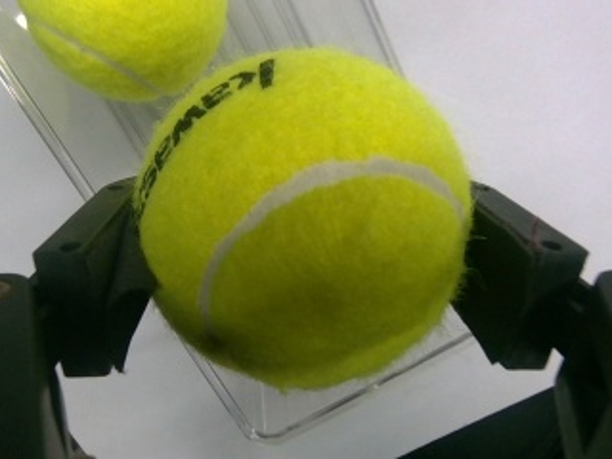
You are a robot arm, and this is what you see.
Could you estimate how far point (x=404, y=25) is from the camera? Round it.

Point (x=404, y=25) sits about 19 centimeters away.

Could you estimate how far point (x=121, y=291) is from the camera? Round it.

Point (x=121, y=291) sits about 8 centimeters away.

Could you estimate how far point (x=100, y=230) is from the camera? Round it.

Point (x=100, y=230) sits about 8 centimeters away.

Could you estimate how far point (x=316, y=427) is from the camera? Round it.

Point (x=316, y=427) sits about 24 centimeters away.

Could you estimate how far point (x=563, y=220) is from the camera? Round it.

Point (x=563, y=220) sits about 23 centimeters away.

Could you estimate how far point (x=23, y=88) is from the camera? Round it.

Point (x=23, y=88) sits about 17 centimeters away.

Please give distance of point (x=23, y=88) from point (x=563, y=220). Round it.

27 centimeters or so.

Give the depth of point (x=108, y=305) relative to the camera. Round it.

Close to 7 centimeters.

